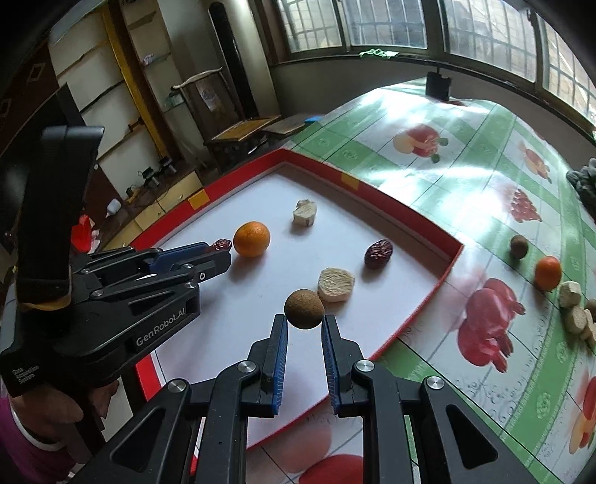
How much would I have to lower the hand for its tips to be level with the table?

0.042 metres

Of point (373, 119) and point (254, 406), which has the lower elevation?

point (373, 119)

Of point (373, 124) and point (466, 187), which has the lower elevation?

point (466, 187)

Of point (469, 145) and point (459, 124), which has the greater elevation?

point (459, 124)

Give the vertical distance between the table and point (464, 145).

0.019 metres

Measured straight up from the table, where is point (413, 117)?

0.040 metres

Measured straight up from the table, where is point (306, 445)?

0.000 metres

